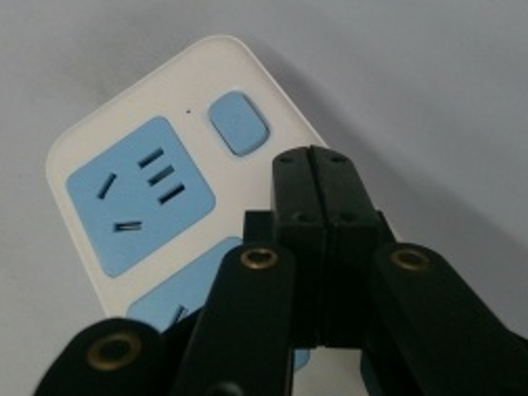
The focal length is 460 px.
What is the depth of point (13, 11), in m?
0.200
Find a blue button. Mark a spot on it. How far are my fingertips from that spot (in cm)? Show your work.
Where the fingertips would meet: pixel (297, 177), depth ≈ 11.2 cm
Blue button: pixel (237, 122), depth ≈ 12.3 cm
Ahead = object depth - fingertip depth = 12.3 - 11.2 = 1.1 cm
Right of the fingertips ≈ -1.5 cm
Down from the fingertips ≈ -1.4 cm
Distance = √(ahead² + right² + down²) = √(1.1² + (-1.5)² + (-1.4)²) = 2.3 cm
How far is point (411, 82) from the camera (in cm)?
14.8
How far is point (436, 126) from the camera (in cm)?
14.1
